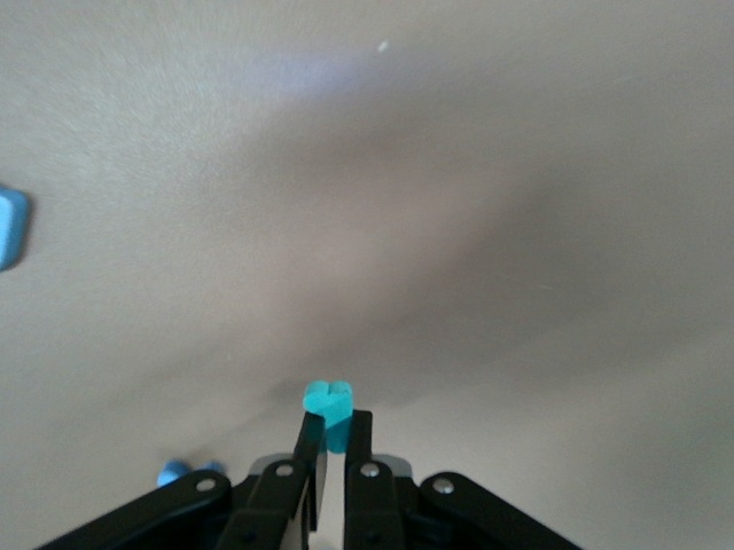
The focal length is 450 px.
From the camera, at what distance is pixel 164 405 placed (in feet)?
0.587

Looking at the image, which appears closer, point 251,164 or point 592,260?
point 251,164

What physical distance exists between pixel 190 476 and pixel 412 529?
0.057 meters

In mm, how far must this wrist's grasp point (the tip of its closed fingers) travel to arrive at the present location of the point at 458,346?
60

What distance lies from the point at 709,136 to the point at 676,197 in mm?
24

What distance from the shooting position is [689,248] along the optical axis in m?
0.180

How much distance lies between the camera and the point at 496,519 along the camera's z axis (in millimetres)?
97

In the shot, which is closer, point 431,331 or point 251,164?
point 251,164

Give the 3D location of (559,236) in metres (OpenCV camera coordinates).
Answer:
(0.074, -0.016, 0.172)

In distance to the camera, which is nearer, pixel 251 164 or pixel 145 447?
pixel 251 164

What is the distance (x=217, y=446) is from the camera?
0.188m

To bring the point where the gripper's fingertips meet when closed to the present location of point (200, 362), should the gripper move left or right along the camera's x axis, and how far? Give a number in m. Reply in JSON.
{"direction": "left", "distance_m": 0.056}

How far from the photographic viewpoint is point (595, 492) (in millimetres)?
219

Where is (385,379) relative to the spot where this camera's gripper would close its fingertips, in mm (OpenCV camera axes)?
(17, -17, 22)

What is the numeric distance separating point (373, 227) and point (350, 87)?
0.048 m

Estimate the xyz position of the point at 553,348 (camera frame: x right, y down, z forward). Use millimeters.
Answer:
(78, 31, 189)

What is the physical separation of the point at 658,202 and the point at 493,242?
67mm

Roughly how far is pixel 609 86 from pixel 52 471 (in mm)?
265

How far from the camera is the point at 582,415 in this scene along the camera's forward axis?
0.202 meters

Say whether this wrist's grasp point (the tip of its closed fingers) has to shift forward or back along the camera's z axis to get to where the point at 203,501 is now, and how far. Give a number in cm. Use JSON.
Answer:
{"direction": "back", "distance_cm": 6.0}

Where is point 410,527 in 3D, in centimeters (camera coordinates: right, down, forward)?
(1.0, 6.1, 10.7)

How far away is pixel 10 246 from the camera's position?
148 millimetres

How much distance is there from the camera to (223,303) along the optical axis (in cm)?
16.7

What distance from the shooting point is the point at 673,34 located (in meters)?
0.152

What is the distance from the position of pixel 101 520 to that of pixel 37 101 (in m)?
0.127
